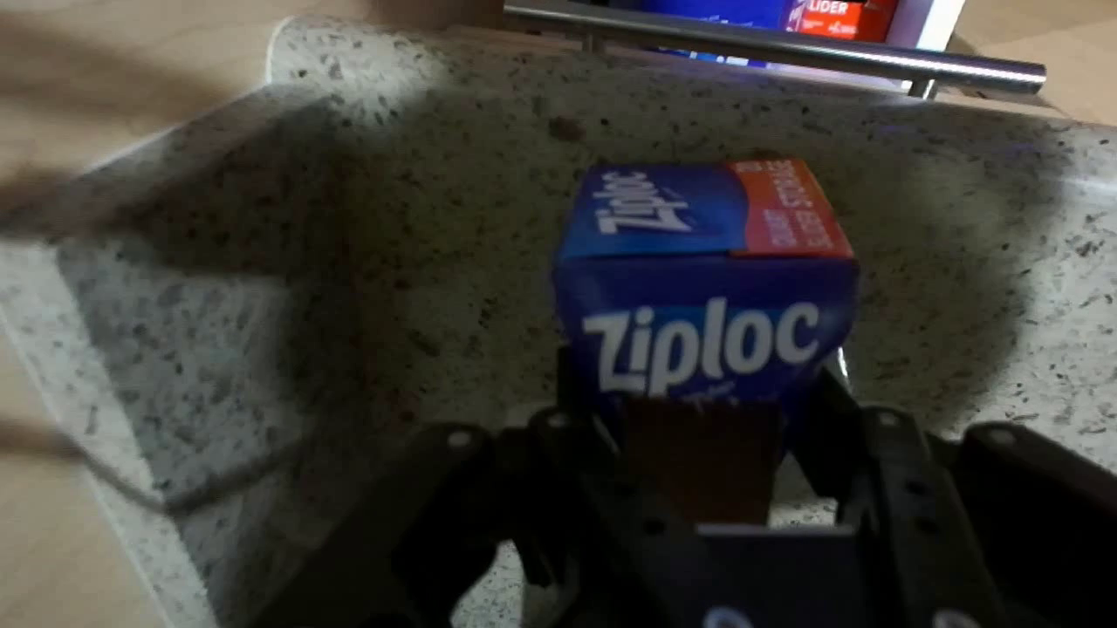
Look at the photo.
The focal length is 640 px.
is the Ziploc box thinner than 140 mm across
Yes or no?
Yes.
